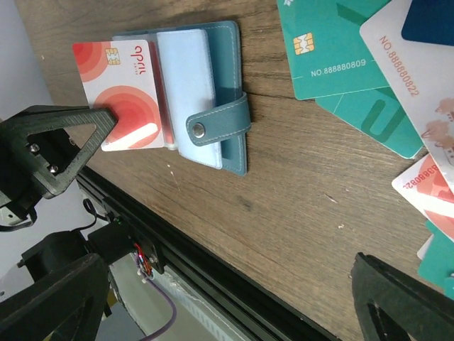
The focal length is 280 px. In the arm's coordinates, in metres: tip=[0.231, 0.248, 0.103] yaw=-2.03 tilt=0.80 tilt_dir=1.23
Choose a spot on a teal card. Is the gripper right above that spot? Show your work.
Teal card: at (374, 111)
Where the gripper would land: (350, 176)
Gap right in the image ≈ 0.004 m
Gap up in the image ≈ 0.037 m
Image right, in the arm's axes = (cos(yaw), sin(yaw)) = (cos(-2.03), sin(-2.03)) = (-0.443, -0.896)
Image up, in the arm's axes = (-sin(yaw), cos(yaw)) = (0.896, -0.443)
Move = gap right × image right + gap up × image up = 0.004 × (-0.443, -0.896) + 0.037 × (0.896, -0.443) = (0.031, -0.020) m
Goal = tip + move = (0.231, 0.248) + (0.031, -0.020) = (0.262, 0.228) m
Distance to move = √(0.031² + (-0.020)²) = 0.037 m
Lined up (within 0.02 m)? 0.037 ≥ 0.02, so no
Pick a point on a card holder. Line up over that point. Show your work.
Card holder: at (224, 124)
Where the gripper would land: (350, 176)
Gap right in the image ≈ -0.076 m
Gap up in the image ≈ 0.015 m
Image right, in the arm's axes = (cos(yaw), sin(yaw)) = (cos(-2.03), sin(-2.03)) = (-0.443, -0.896)
Image up, in the arm's axes = (-sin(yaw), cos(yaw)) = (0.896, -0.443)
Move = gap right × image right + gap up × image up = -0.076 × (-0.443, -0.896) + 0.015 × (0.896, -0.443) = (0.047, 0.061) m
Goal = tip + move = (0.231, 0.248) + (0.047, 0.061) = (0.278, 0.309) m
Distance to move = √(0.047² + 0.061²) = 0.077 m
Already lined up (within 0.02 m)? 0.077 ≥ 0.02, so no
